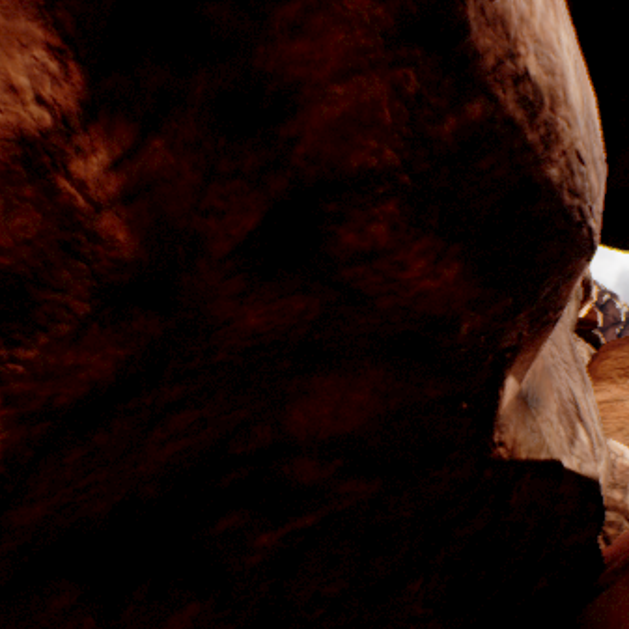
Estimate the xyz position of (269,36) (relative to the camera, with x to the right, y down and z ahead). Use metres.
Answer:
(-0.14, -0.79, 1.88)

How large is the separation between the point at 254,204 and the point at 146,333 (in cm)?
62

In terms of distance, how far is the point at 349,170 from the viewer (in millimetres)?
2164

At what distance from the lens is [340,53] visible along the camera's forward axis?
1969mm

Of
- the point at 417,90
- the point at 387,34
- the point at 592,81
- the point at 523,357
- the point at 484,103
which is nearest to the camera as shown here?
the point at 387,34

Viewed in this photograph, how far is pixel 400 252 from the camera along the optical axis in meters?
2.45

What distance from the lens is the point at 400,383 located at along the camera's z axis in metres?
3.02

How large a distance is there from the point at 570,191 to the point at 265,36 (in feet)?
4.85

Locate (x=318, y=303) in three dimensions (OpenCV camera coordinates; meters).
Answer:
(0.01, -0.03, 2.58)

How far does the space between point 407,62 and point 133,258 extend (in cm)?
108

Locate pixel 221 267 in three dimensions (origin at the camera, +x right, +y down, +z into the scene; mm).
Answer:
(-345, -154, 2189)

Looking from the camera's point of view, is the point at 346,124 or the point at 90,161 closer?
the point at 90,161

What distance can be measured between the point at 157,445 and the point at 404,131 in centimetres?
167

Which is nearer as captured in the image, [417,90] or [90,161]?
[90,161]

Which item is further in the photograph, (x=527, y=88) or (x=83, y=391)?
(x=527, y=88)

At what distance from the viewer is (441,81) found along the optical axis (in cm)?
217

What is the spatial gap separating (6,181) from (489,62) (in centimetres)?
161

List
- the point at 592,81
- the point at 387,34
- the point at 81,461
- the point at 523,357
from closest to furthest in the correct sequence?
1. the point at 387,34
2. the point at 81,461
3. the point at 523,357
4. the point at 592,81

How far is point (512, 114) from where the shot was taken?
235 cm

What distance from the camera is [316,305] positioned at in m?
2.59

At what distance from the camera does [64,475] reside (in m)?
2.41

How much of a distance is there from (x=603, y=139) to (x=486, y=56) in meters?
3.30

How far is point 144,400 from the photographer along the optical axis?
95.8 inches
